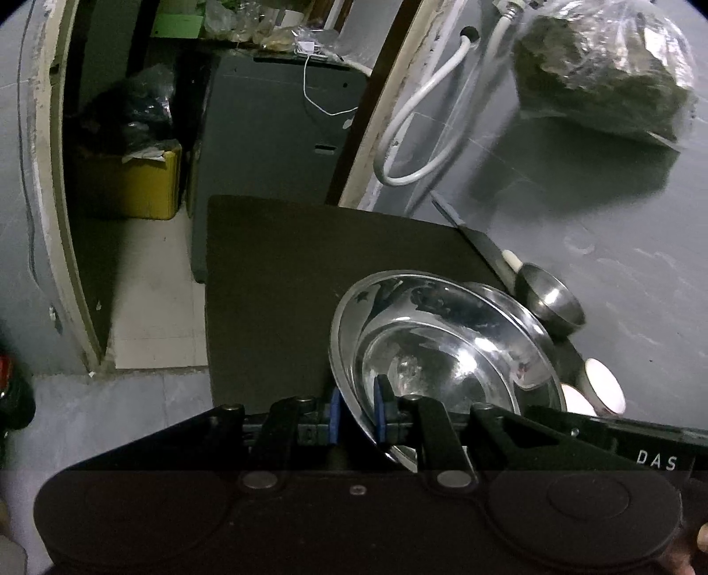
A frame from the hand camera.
From the camera, how far is pixel (508, 258) (inches)? A rough figure will do.
=> 21 inches
At which pixel can you see the dark table, and how far away, in inches?
=> (275, 274), 12 inches
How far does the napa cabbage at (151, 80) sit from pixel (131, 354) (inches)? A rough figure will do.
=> I can't answer that: there isn't a napa cabbage in the photo.
